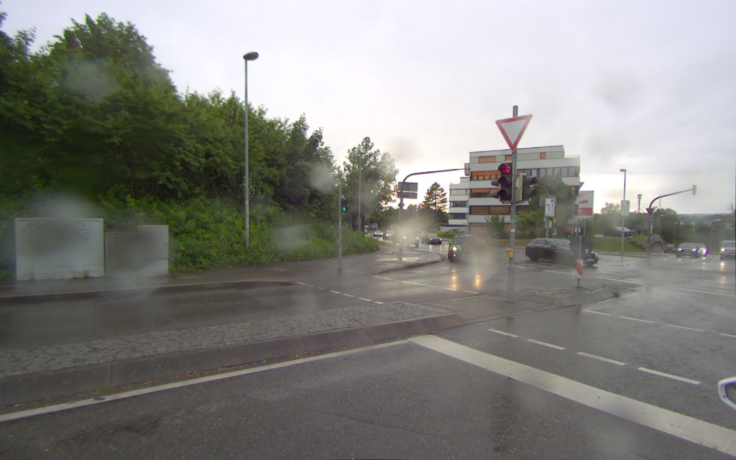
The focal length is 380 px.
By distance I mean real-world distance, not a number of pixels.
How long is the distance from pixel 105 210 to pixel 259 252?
5.40 metres

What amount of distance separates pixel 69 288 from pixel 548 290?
1080 centimetres

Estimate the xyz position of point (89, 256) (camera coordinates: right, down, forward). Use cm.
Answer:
(-772, 61, 1034)

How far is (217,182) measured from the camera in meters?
19.2

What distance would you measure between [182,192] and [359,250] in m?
10.8

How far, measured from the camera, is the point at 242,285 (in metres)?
10.4

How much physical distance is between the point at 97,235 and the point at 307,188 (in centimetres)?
1338

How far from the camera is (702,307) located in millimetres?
8112

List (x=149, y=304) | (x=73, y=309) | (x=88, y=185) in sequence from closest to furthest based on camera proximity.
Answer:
(x=73, y=309) < (x=149, y=304) < (x=88, y=185)

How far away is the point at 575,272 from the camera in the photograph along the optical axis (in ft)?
33.7

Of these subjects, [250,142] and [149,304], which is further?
[250,142]

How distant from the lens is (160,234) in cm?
1148

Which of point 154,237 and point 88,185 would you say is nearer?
point 154,237

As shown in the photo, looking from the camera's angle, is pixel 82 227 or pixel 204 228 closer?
pixel 82 227

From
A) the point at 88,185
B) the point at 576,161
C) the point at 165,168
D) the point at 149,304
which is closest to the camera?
the point at 149,304

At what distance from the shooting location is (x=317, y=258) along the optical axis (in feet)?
58.0

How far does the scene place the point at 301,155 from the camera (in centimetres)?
2268

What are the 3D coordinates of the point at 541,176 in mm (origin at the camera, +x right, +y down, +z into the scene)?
(27514, -8759, 60712)

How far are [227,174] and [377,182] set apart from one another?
33166mm

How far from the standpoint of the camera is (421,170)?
29.6 meters

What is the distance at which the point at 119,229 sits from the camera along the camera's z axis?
419 inches

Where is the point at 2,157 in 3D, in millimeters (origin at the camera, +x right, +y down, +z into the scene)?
(-11303, -2224, 11593)

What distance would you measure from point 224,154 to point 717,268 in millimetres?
24965
